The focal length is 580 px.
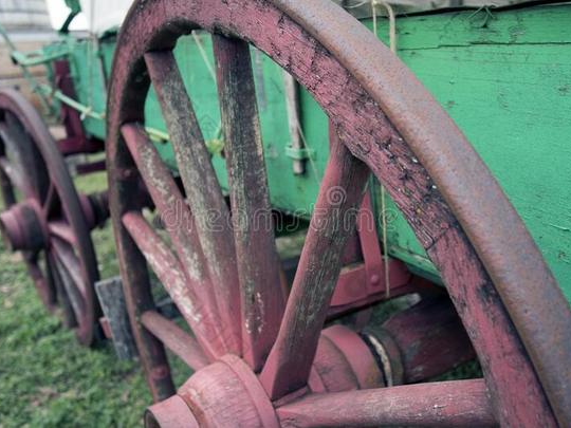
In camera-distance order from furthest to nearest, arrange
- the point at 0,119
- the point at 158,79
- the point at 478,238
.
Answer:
the point at 0,119 → the point at 158,79 → the point at 478,238

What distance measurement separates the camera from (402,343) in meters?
1.55

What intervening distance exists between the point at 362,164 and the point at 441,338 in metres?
0.88

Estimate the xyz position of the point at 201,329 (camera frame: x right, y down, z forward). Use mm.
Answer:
(-220, 302, 1533)

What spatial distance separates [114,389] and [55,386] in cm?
28

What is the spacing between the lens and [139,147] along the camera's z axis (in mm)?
1614

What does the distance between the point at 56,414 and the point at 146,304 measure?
75cm

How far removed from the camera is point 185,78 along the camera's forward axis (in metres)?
2.14

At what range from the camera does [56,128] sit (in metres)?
8.98

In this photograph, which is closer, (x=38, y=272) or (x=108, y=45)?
(x=108, y=45)

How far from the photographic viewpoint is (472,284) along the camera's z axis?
713 mm

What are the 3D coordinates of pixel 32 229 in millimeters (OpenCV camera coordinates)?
(-1283, 80, 2970)

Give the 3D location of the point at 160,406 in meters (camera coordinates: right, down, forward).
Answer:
(-0.29, 0.44, 1.35)

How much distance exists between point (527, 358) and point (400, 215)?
2.33 ft

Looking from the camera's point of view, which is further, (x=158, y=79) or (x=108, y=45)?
(x=108, y=45)

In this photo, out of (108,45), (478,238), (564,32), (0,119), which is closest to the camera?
(478,238)

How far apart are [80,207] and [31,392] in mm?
851

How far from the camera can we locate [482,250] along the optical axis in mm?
671

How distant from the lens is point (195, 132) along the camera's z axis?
1403 millimetres

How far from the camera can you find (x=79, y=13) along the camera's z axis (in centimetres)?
290

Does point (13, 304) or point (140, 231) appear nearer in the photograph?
point (140, 231)

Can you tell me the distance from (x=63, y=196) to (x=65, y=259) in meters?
0.51

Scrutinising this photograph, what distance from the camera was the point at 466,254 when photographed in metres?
0.71
